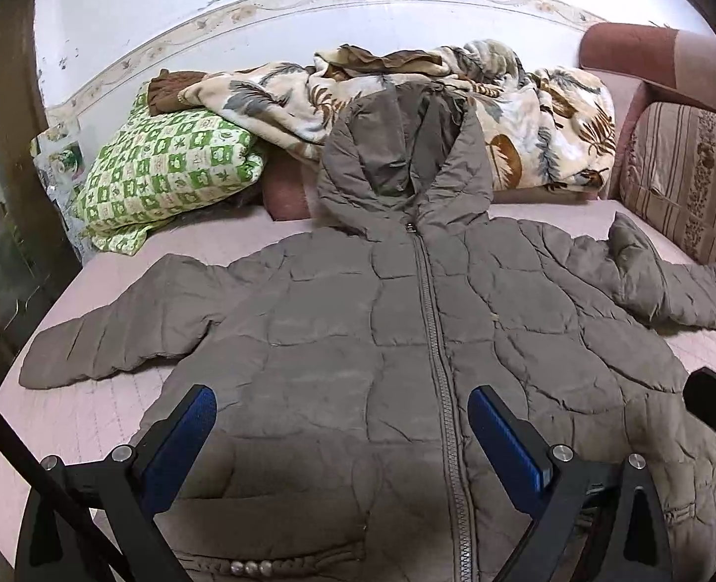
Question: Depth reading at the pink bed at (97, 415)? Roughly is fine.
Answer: 228 millimeters

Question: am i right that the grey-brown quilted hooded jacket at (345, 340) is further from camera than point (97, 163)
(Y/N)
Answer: N

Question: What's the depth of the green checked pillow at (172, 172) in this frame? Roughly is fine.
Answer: 464 millimeters

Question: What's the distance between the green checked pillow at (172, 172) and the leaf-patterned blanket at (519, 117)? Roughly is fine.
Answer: 687 millimeters

